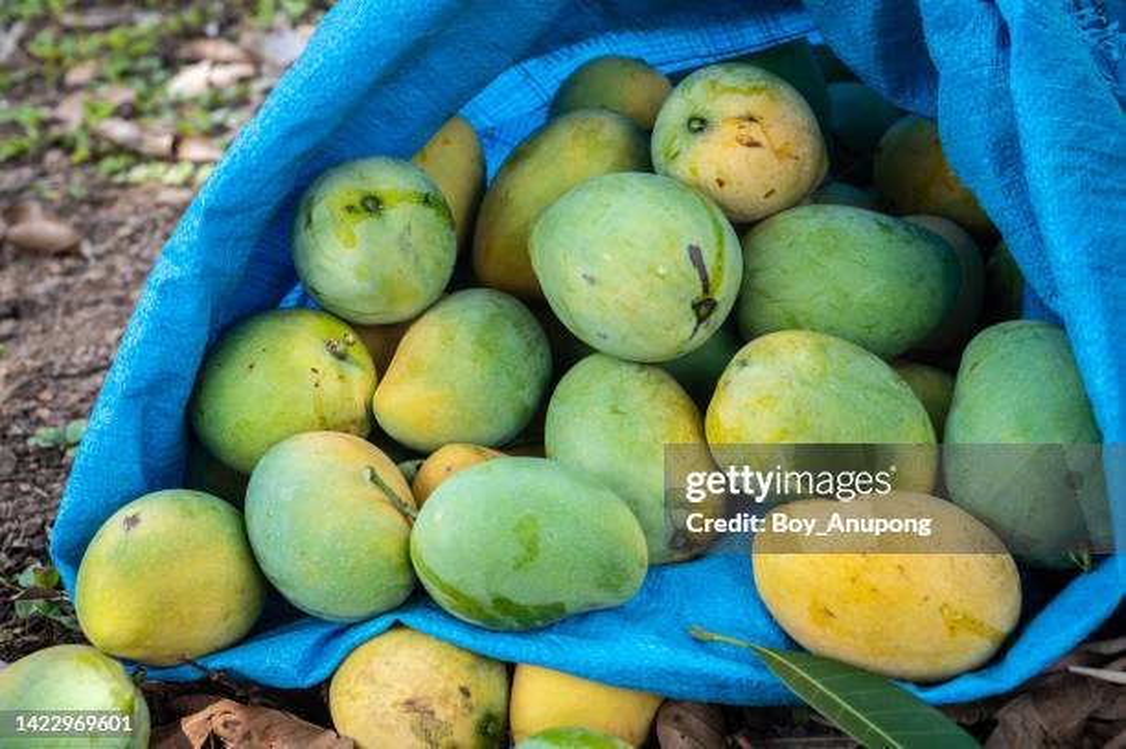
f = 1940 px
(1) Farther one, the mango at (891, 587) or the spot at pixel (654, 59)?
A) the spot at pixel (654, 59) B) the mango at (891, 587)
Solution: A
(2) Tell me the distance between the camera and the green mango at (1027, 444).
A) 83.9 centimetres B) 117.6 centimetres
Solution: A
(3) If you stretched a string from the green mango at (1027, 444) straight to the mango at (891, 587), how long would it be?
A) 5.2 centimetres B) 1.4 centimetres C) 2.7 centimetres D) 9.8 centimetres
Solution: D
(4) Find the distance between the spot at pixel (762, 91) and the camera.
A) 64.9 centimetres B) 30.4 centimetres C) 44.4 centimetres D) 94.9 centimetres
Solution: D
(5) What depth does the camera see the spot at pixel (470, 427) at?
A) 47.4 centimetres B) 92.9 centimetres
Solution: B
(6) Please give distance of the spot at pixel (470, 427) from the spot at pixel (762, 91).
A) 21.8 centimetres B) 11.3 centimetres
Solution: A
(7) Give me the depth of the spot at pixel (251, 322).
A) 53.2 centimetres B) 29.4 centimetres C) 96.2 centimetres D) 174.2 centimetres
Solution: C
